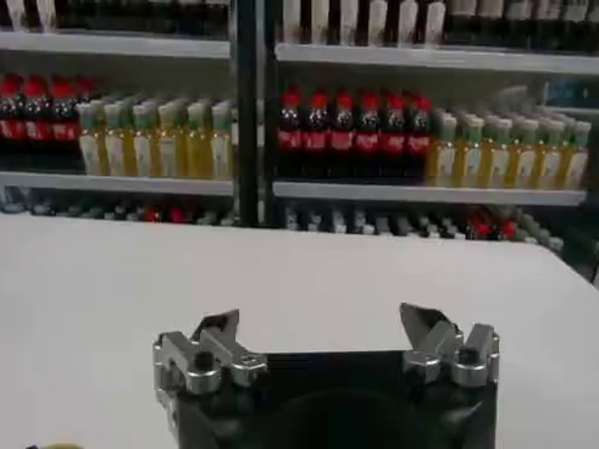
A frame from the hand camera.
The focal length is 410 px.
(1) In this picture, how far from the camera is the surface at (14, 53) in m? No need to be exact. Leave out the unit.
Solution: 1.36
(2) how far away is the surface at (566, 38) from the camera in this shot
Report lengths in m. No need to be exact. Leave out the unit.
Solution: 1.04
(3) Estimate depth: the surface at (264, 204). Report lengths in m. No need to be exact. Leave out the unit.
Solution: 1.10
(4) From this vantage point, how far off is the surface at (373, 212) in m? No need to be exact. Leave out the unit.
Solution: 1.36
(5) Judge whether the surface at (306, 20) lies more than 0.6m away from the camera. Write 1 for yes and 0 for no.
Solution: 1
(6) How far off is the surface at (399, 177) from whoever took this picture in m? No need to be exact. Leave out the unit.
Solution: 1.16
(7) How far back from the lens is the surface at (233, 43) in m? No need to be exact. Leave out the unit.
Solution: 0.95
